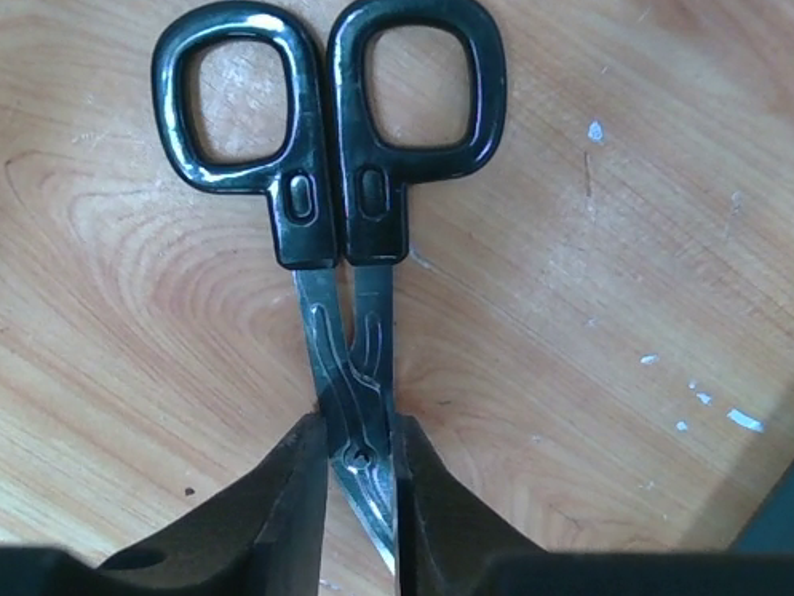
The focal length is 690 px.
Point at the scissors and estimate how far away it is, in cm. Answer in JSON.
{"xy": [334, 166], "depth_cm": 12.8}
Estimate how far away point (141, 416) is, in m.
0.154
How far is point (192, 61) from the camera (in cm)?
12.4
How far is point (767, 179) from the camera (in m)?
0.126
